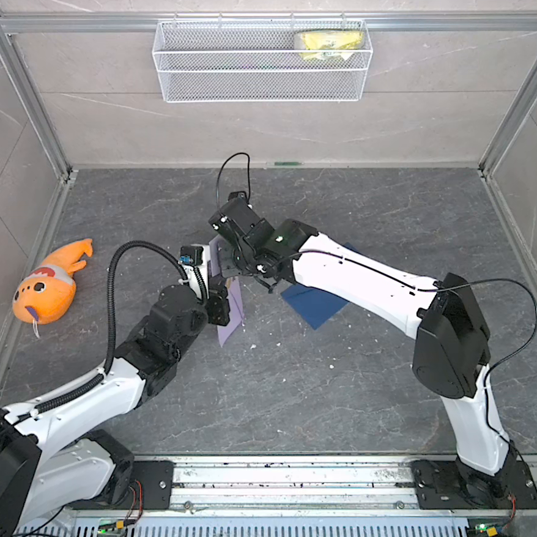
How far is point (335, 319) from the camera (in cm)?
94.9
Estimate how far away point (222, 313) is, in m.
0.75
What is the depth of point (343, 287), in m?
0.58
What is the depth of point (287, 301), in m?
0.97
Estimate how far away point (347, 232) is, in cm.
109.5
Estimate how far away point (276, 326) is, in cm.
93.9
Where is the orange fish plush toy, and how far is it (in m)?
(44, 295), 0.884 m
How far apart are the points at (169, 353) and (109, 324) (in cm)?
9.6
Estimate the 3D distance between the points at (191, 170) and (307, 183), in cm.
32.2
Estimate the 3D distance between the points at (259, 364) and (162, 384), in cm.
28.9
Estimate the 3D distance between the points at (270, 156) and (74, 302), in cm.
62.4
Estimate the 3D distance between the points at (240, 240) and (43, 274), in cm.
48.6
